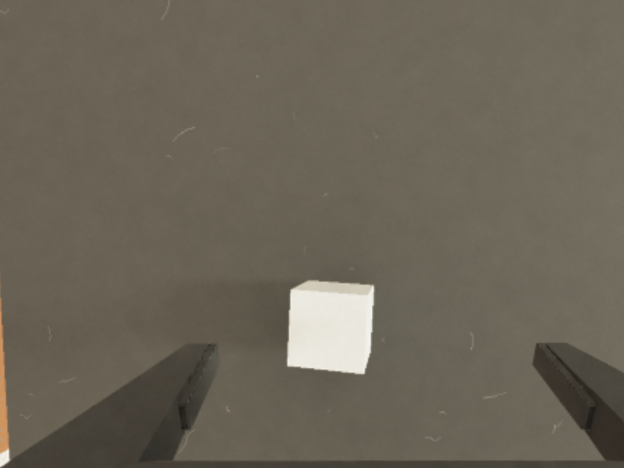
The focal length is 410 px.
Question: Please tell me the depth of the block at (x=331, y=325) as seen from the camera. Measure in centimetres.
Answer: About 14 cm from the camera.

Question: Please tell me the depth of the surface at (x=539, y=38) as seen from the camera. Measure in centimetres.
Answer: About 15 cm from the camera.

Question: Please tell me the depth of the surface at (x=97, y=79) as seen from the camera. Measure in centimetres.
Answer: About 19 cm from the camera.

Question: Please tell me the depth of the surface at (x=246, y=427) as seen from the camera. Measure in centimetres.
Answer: About 18 cm from the camera.

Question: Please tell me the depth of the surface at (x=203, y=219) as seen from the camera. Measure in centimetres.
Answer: About 18 cm from the camera.

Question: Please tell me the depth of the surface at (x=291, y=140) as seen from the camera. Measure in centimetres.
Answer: About 17 cm from the camera.

